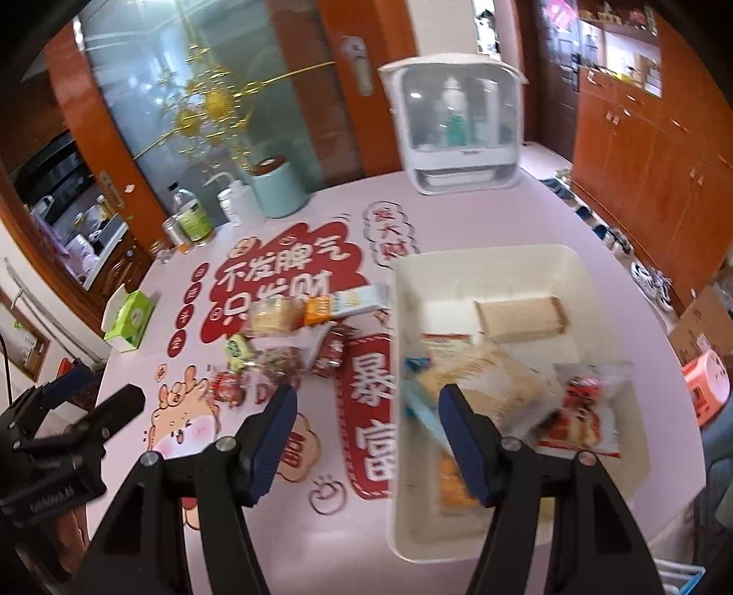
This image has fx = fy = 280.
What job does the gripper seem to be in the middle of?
Apparently sorting packaged snacks
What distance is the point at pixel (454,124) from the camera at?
About 440 mm.
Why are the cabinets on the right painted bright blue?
They aren't blue; they're reddish-brown.
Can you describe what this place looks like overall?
It's a home interior with a pale pink table covered in red and white Chinese lettering and cartoon drawings. Wrapped snacks, a few bottles and a large white bin holding more packages sit on the table, with black gripper jaws in the foreground. Behind it are a wood-framed glass door, reddish-brown wooden cabinets and a row of shoes on the floor.
